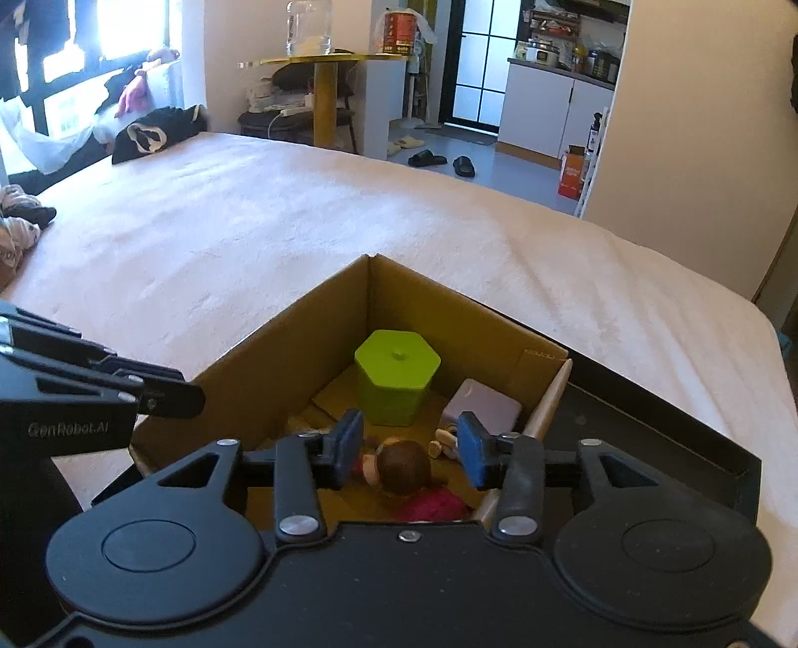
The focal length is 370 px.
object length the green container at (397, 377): 6.8 centimeters.
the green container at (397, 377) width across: 4.8 centimeters.
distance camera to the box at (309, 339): 24.3 centimeters.
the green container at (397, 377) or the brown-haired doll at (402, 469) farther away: The green container.
